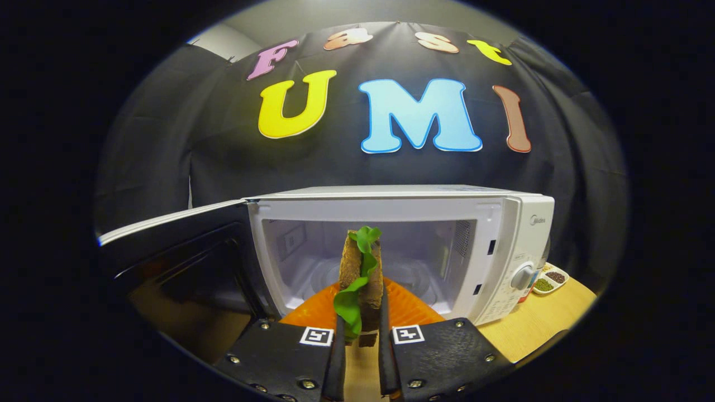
need distance the white microwave at (503, 234) to point (325, 147)
Answer in a sentence. -> That's roughly 0.489 m.
Give me the range from the camera to the orange ribbed plate at (408, 310). Tell me briefly. -> Close to 0.089 m.
Give the depth of point (462, 249) relative to the camera. Answer in a sentence. -> It's about 0.211 m away.
Quick one: depth of point (343, 137)? Answer in a sentence. -> It's 0.484 m away.
